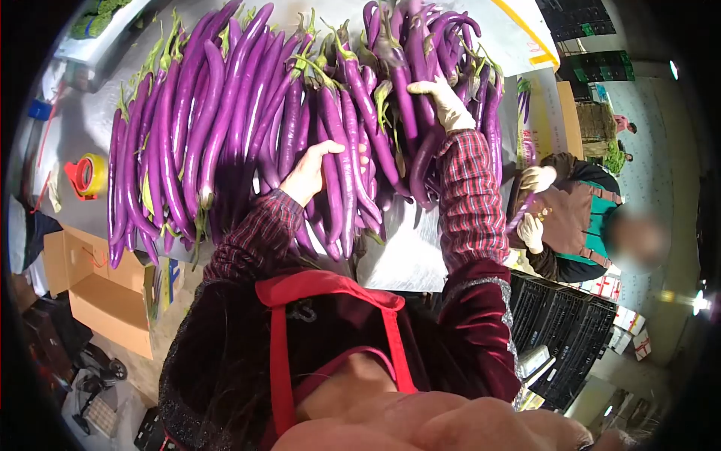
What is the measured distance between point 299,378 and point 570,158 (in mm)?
1084

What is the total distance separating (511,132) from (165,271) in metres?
1.674

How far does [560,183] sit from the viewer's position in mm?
618

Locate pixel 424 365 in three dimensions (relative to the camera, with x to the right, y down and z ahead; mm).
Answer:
(65, 146, 209)

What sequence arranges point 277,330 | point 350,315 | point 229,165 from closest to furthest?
1. point 277,330
2. point 350,315
3. point 229,165

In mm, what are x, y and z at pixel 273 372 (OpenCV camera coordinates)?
(-79, 125, 161)

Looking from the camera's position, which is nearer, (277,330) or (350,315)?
(277,330)

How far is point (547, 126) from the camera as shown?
0.812 m

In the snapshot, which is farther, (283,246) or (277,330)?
(283,246)

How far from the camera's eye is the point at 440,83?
361 mm

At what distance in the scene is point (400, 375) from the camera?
0.187m

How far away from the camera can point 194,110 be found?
12.17 inches

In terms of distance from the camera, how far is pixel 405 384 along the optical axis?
178 mm

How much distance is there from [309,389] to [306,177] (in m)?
0.328

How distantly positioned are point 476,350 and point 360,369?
4.95 inches

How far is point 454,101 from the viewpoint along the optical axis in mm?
347

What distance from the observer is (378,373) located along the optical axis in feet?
0.617

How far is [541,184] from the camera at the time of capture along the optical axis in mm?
572

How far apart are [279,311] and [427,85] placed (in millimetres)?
421

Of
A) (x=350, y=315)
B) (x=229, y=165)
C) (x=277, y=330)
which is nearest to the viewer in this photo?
(x=277, y=330)

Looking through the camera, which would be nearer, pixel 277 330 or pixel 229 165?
pixel 277 330

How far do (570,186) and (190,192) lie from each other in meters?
1.108

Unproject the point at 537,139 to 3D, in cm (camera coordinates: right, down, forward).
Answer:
(92.3, -47.3, 89.5)
